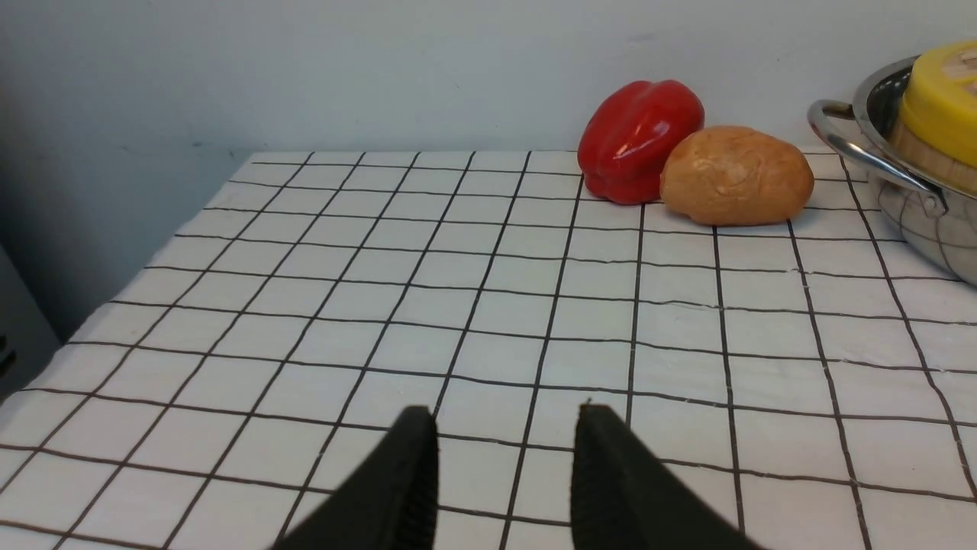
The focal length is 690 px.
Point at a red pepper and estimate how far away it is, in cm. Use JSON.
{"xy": [649, 115], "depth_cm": 46.4}
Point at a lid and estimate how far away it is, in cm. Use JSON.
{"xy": [937, 111], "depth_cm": 36.6}
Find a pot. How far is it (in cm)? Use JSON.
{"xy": [931, 211], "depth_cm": 36.9}
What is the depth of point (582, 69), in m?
0.53
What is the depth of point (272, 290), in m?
0.43
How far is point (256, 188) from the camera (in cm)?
54.3
